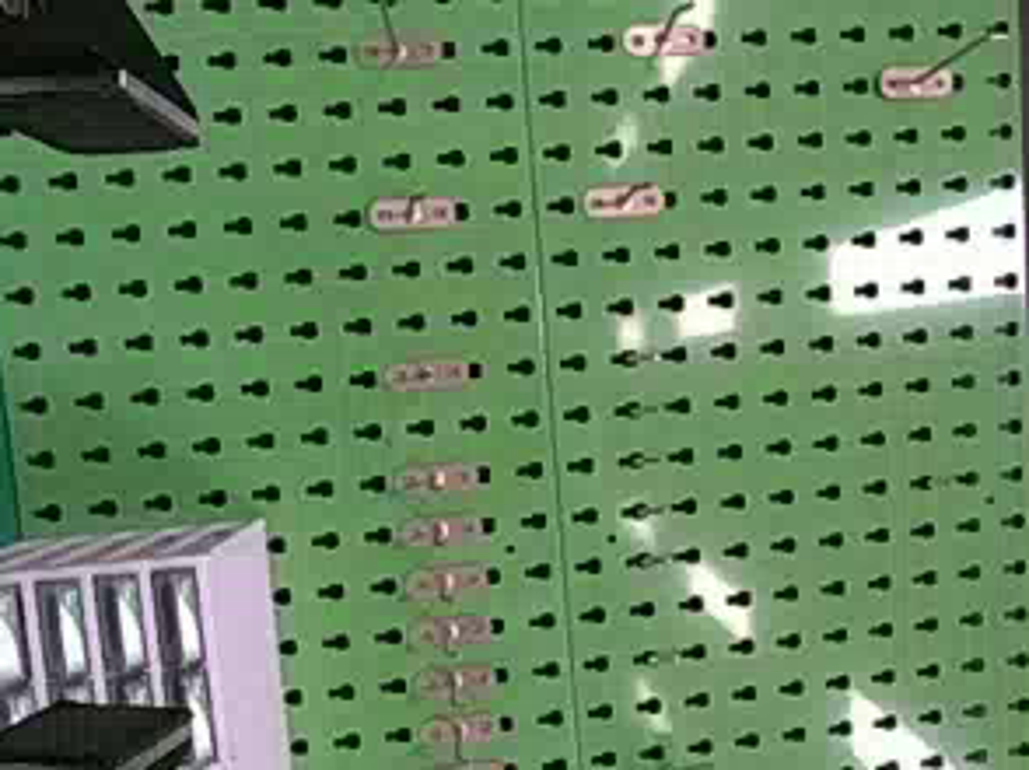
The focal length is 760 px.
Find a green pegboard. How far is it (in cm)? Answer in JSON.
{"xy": [736, 418], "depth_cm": 74.7}
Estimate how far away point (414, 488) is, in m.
0.724
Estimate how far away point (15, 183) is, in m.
0.690
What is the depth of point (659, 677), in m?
0.759
